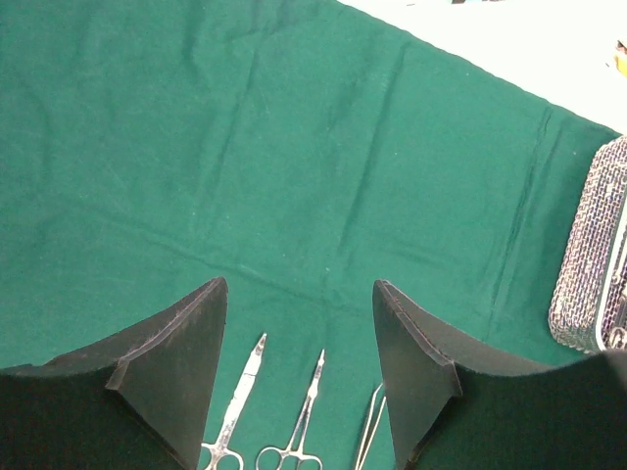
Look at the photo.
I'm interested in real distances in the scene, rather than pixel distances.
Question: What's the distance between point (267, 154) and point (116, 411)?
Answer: 31.9 centimetres.

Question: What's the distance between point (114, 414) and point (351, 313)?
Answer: 31.4 centimetres.

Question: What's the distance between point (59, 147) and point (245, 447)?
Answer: 31.5 centimetres.

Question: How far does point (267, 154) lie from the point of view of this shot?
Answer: 36.6 centimetres.

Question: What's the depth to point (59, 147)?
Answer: 33.3 centimetres.

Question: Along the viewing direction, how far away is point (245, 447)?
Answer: 34.6 centimetres.

